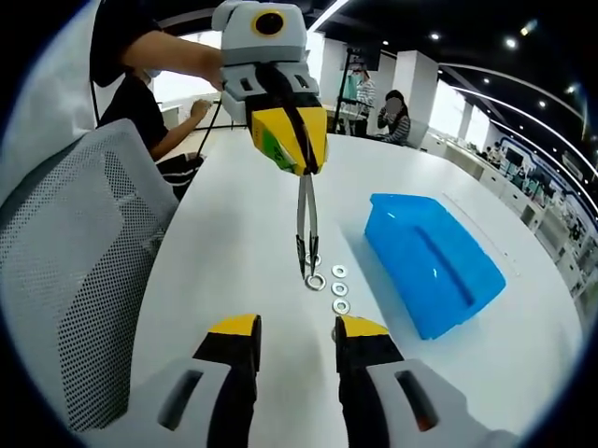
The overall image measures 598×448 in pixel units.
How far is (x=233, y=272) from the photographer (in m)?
0.17

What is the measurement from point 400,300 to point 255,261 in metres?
0.15

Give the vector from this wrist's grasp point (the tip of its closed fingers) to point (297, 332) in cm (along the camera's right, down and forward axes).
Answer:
(-0.6, 1.8, 1.1)

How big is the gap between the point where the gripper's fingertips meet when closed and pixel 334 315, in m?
0.04

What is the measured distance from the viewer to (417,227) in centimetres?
25.6

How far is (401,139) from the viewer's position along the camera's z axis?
1.76 m

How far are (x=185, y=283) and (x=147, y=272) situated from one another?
86 mm

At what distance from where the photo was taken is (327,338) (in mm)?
134

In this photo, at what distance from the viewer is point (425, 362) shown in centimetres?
11.3

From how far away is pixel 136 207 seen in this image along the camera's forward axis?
7.31 inches

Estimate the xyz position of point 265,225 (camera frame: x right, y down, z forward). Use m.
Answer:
(-0.041, -0.004, 0.231)

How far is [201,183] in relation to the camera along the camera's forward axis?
297 mm

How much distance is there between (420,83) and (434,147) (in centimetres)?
170.1

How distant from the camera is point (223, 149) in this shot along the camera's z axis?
1.444 ft

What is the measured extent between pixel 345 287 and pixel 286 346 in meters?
0.08

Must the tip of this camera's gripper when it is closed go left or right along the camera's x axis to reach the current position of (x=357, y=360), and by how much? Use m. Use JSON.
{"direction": "right", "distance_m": 0.019}

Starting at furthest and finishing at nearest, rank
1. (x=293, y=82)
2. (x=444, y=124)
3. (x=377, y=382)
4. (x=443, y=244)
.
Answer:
(x=444, y=124) → (x=443, y=244) → (x=293, y=82) → (x=377, y=382)

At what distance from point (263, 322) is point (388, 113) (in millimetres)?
2344

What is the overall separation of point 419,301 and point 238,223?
0.21 m

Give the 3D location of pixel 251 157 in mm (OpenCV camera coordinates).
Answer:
(-107, -159, 409)

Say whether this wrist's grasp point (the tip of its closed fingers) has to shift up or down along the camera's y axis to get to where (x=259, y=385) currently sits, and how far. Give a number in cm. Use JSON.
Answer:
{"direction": "down", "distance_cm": 4.4}

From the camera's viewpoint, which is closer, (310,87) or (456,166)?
(310,87)

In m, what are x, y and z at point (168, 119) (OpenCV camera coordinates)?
(-2.544, -2.107, 2.752)

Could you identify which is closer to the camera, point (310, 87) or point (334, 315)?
point (310, 87)

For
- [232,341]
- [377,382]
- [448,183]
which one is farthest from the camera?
[448,183]

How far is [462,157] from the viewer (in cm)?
216.1

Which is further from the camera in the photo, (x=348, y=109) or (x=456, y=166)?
(x=348, y=109)
